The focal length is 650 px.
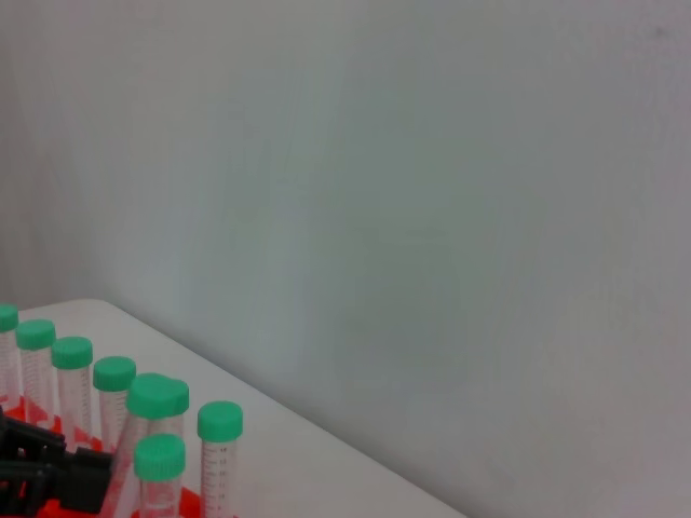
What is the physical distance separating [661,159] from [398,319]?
0.190 metres

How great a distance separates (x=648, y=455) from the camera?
13.76 inches

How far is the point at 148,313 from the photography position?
63.5cm

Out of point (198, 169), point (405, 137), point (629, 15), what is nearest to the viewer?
point (629, 15)

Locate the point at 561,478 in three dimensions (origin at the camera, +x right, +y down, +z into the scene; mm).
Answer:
(121, 127, 383)

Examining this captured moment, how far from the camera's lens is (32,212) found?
0.750 metres

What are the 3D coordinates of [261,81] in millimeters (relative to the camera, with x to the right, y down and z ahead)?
(-67, -132, 482)

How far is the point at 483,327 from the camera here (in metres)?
0.398

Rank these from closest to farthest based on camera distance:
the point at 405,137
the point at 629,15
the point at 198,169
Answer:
the point at 629,15 < the point at 405,137 < the point at 198,169

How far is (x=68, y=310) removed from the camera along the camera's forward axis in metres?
0.649

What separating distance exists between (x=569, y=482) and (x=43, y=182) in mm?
613

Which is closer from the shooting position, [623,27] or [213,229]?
[623,27]

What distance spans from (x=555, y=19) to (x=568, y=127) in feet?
0.180

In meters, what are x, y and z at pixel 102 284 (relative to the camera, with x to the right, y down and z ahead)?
(-0.260, 0.025, 0.682)

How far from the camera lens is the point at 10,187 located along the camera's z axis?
0.774 meters

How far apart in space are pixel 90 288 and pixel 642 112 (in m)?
0.574

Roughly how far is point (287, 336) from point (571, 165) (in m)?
0.260

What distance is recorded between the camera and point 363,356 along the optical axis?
466 mm

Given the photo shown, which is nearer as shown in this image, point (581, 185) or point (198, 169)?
point (581, 185)

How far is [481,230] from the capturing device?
0.387m

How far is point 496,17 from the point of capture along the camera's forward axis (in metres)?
0.358

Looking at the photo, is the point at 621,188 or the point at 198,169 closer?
the point at 621,188

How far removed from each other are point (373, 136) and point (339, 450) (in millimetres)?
224
